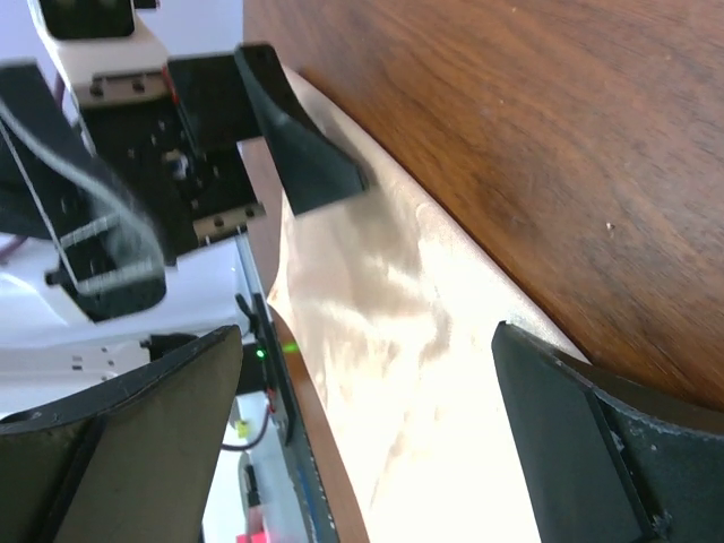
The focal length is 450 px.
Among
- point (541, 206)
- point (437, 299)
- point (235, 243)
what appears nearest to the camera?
point (541, 206)

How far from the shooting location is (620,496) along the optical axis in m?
0.075

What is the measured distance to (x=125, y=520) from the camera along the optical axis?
0.262ft

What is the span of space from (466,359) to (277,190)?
1.065 ft

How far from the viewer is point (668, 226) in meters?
0.097

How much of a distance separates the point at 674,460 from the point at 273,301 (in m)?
0.467

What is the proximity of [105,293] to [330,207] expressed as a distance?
18.4cm

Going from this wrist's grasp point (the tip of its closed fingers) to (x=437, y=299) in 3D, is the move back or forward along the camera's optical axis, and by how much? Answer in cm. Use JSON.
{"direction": "forward", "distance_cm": 3.9}

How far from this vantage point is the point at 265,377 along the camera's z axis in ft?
1.816

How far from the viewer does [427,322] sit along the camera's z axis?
20.0 centimetres

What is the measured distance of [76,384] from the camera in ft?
1.370

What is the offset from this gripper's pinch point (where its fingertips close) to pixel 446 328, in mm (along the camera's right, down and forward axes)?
(33, 3, 36)

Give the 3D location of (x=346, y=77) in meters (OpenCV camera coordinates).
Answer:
(-0.014, -0.114, 0.250)

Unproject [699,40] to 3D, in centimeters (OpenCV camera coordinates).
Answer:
(6.5, -4.7, 8.7)

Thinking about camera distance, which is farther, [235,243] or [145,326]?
[145,326]

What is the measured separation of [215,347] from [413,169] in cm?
11.6

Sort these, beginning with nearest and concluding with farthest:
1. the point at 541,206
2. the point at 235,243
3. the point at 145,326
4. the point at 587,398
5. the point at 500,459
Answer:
the point at 587,398, the point at 541,206, the point at 500,459, the point at 235,243, the point at 145,326

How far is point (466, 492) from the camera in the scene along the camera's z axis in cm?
18.7

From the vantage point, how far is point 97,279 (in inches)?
7.54

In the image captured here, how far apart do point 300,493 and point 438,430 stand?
1.175 feet

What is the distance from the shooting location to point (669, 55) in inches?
3.64

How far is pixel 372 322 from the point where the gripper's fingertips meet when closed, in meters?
0.109

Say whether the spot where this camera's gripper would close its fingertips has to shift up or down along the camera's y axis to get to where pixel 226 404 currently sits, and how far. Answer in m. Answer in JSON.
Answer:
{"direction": "down", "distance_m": 0.020}

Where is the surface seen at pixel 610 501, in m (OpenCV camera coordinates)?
(0.043, 0.040, 0.078)

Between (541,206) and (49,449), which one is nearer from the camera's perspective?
(49,449)

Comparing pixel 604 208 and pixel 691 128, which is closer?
pixel 691 128

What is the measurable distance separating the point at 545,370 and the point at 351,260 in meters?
0.181
